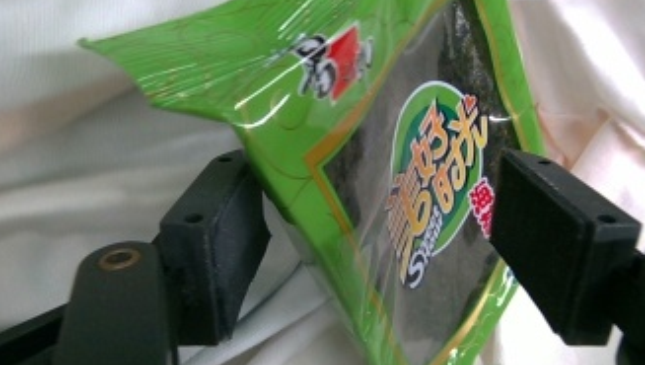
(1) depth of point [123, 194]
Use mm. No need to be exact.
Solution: 124 mm.
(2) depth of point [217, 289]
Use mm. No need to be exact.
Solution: 77 mm.
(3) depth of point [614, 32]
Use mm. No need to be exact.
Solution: 174 mm.
